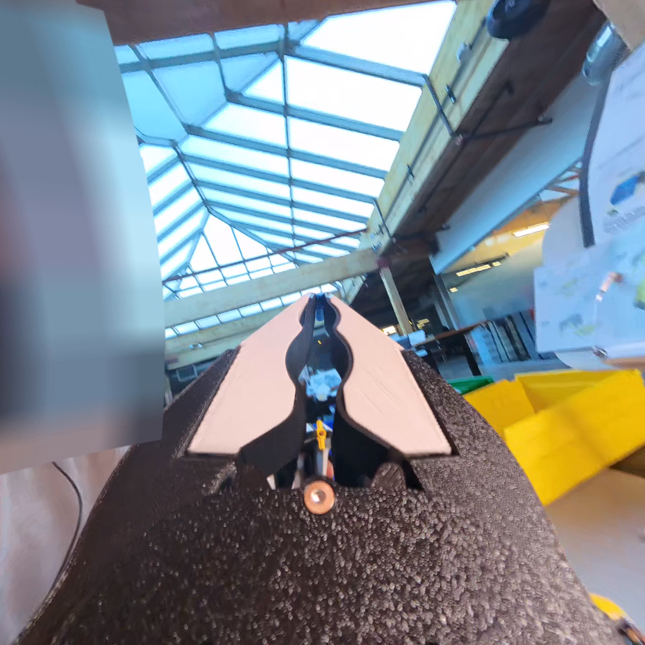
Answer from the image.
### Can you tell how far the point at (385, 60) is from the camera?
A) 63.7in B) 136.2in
B)

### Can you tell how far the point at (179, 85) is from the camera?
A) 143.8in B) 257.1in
A)

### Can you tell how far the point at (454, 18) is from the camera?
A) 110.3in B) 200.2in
A)

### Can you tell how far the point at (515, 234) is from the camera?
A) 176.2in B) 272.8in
A)

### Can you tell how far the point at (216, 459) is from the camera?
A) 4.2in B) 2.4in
B)

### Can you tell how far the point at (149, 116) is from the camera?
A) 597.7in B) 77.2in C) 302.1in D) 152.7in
D)

